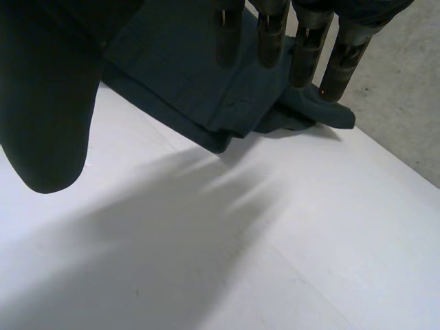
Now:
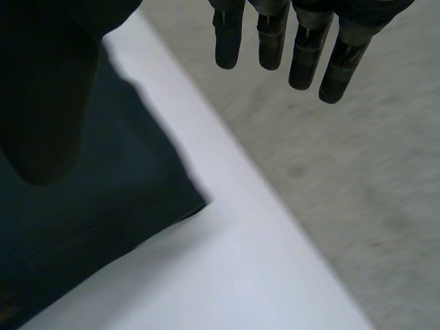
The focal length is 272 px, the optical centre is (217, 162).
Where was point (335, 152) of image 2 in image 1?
[400, 62]
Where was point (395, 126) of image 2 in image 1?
out of view
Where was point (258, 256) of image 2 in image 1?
[353, 163]
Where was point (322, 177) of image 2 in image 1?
[391, 89]
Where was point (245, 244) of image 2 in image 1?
[340, 154]
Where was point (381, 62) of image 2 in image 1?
out of view
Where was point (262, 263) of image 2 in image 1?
[358, 167]
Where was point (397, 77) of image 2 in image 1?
out of view
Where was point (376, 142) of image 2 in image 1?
out of view
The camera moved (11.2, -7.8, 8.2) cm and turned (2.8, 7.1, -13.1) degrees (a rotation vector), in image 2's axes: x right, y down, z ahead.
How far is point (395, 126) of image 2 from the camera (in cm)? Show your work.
Same point in image 1: out of view, so can't triangulate
Depth by eye ≈ 47.9 cm
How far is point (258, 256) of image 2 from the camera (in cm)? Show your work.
Same point in image 1: (353, 163)
Lens distortion: small
Corrected for the turn = (353, 163) rotated by (-2.8, -7.1, 13.1) degrees = (309, 201)
Shift in y = 201 − 256 = -55 px
Pixels from centre = 201 − 162 = 39 px
Depth = (focal length × move down − pixels from centre × move ahead) ÷ shift = (272 × (-7.8) − 39 × 8.2) ÷ (-55) = (-2121.6 − 319.8) ÷ (-55) = -2441.4 ÷ (-55) = 44.4 cm
